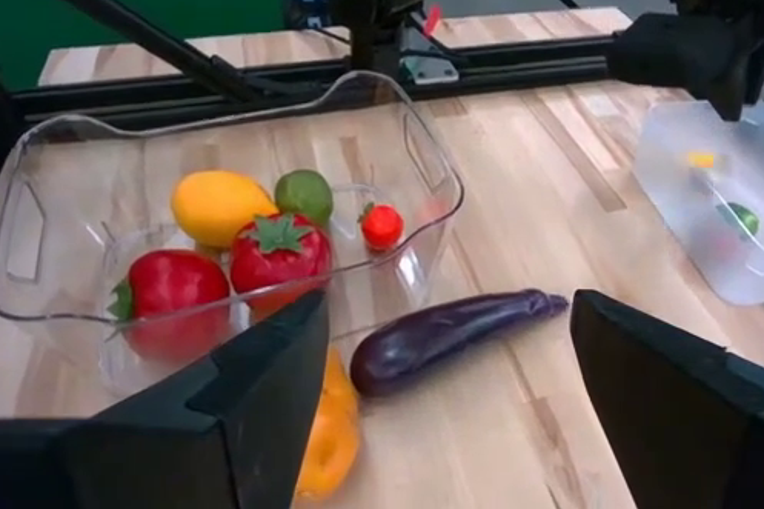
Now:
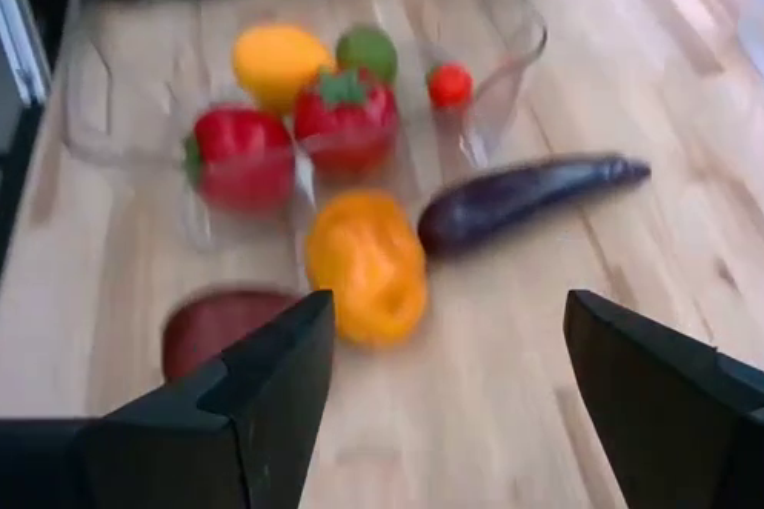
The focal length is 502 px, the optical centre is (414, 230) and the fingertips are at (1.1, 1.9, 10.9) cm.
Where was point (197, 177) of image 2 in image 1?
[127, 324]
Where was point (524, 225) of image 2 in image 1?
[455, 360]
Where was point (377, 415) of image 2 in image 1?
out of view
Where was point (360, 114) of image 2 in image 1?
[295, 259]
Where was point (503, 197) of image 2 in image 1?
[434, 333]
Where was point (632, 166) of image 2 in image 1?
[551, 300]
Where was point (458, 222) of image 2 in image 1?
[391, 360]
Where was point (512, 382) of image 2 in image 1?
out of view
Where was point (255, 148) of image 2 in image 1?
[190, 294]
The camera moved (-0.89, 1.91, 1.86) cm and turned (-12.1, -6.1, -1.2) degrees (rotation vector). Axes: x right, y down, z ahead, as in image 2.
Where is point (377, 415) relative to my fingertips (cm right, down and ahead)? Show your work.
Match in image 1: out of view, so can't triangulate
Depth ≈ 26.8 cm
Right of the camera = (x - centre x) × depth / focal length = (377 - 414) × 26.8 / 502 = -2.0 cm
Down from the camera = (y - centre y) × depth / focal length = (415 - 230) × 26.8 / 502 = 9.9 cm
From the fingertips = (right, down, depth) - fingertips = (-2.0, 9.9, 26.8) - (1.1, 1.9, 10.9) = (-3.1, 8.0, 15.9) cm
Is that point where the fingertips would close? no
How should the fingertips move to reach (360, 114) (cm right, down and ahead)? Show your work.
Match in image 1: (295, 259)
Lens distortion: small
With the camera's turn undone = (295, 259) rotated by (12.1, 6.1, 1.2) degrees = (350, 151)
Disparity in y = 151 - 114 = 37 px
Pixels from centre = 151 - 230 = -79 px
Depth = (focal length × move down - pixels from centre × move ahead) / disparity = (502 × 1.91 - (-79) × 1.86) / 37 = (958.82 - (-146.94)) / 37 = 1105.76 / 37 = 29.9 cm
Right of the camera = (x - centre x) × depth / focal length = (360 - 414) × 29.9 / 502 = -3.2 cm
Down from the camera = (y - centre y) × depth / focal length = (114 - 230) × 29.9 / 502 = -6.9 cm
From the fingertips = (right, down, depth) - fingertips = (-3.2, -6.9, 29.9) - (1.1, 1.9, 10.9) = (-4.3, -8.8, 19.0) cm
Is that point where the fingertips would close? no
